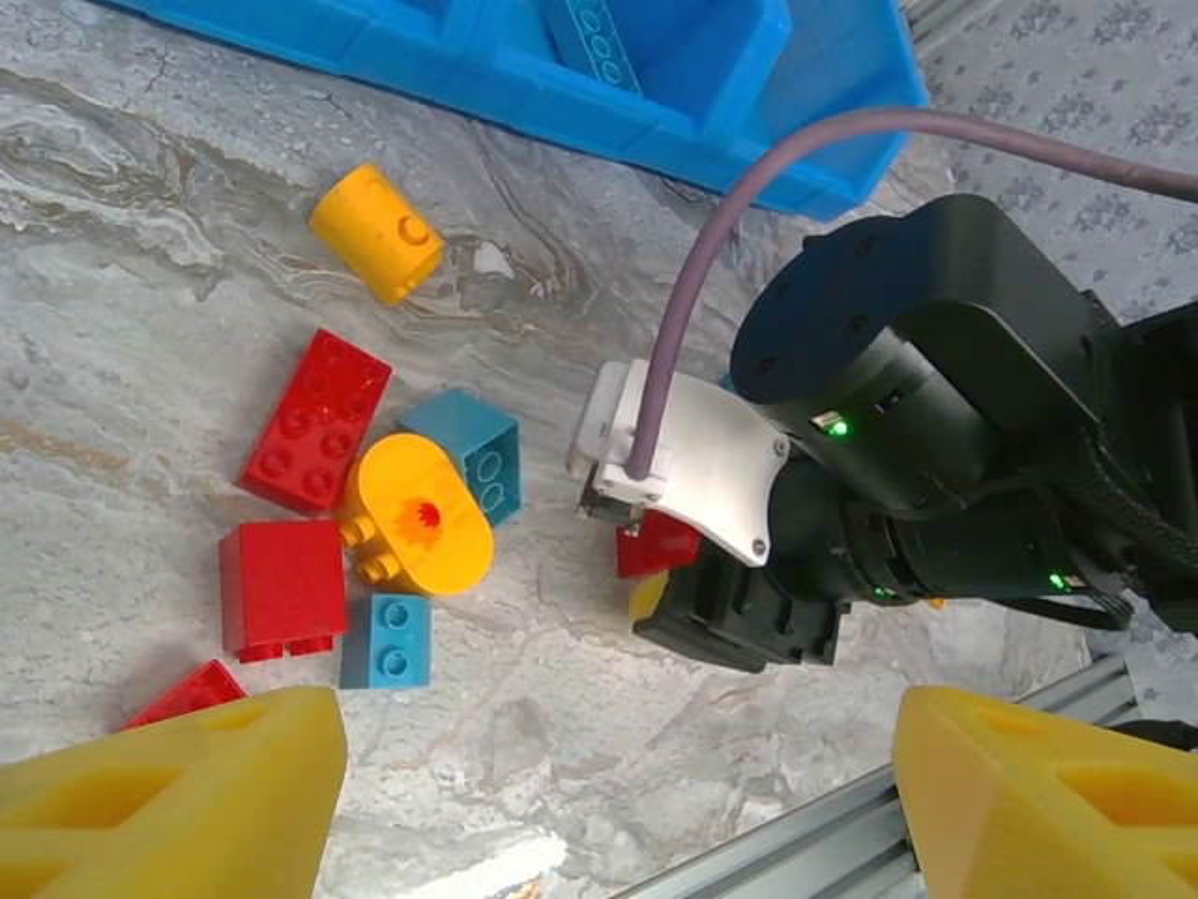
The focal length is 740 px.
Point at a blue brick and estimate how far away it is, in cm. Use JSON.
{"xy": [388, 641], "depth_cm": 25.1}
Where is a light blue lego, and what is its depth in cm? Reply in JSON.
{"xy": [480, 435], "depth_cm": 28.6}
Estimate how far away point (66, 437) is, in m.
0.233
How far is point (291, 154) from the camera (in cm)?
30.7
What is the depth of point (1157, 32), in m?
0.694
